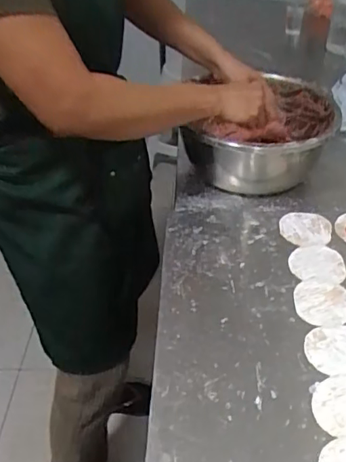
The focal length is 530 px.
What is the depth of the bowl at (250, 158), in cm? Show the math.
Endpoints: (203, 178), (330, 95)
True span ≈ 26.6 cm
Span in the image = √((330 - 203)² + (178 - 95)²) = 152 px
Depth = focal length × true span / span in the image = 530 × 26.6 / 152 = 92.8 cm
